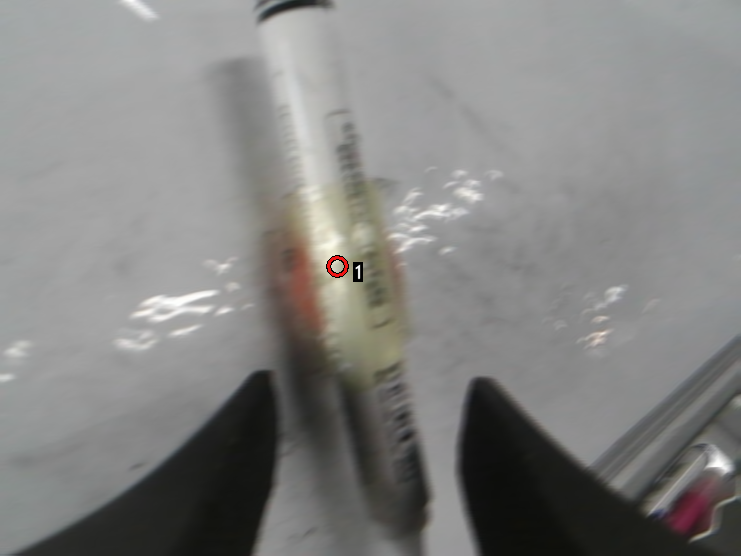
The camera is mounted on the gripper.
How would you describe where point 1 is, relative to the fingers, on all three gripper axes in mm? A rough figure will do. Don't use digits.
six millimetres to the left, thirty-one millimetres up, four millimetres forward
